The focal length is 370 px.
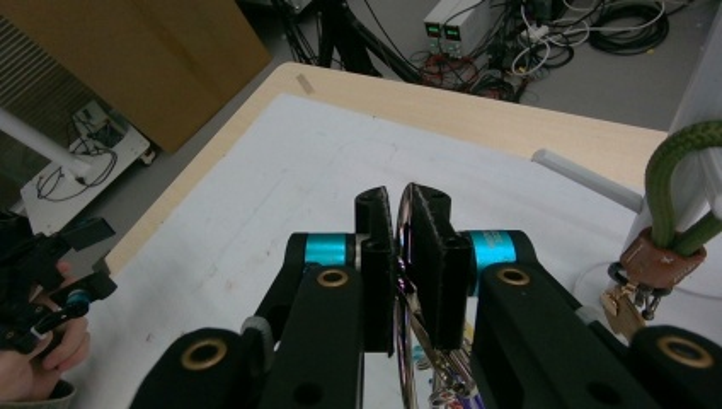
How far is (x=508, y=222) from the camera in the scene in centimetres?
32.9

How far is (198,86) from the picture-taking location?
1783 millimetres

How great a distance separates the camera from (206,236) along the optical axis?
46.8 cm

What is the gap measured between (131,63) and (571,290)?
182.1cm

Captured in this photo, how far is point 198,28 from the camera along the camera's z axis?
5.473 ft

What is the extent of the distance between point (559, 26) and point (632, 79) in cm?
34.8

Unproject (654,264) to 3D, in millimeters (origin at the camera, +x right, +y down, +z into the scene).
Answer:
(127, 26, 159)

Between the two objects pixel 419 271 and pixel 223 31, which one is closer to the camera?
pixel 419 271

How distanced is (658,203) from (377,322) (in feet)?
0.39

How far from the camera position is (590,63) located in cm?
120.6

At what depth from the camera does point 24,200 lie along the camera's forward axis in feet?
6.67

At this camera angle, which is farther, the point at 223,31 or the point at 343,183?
the point at 223,31

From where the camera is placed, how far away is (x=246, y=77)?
194.0cm

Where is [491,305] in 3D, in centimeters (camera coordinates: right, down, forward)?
(2.4, 1.9, 6.8)

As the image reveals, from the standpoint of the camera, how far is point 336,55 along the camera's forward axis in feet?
4.98

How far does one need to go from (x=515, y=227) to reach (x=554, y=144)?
11.0 centimetres

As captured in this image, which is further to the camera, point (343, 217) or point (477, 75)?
point (477, 75)
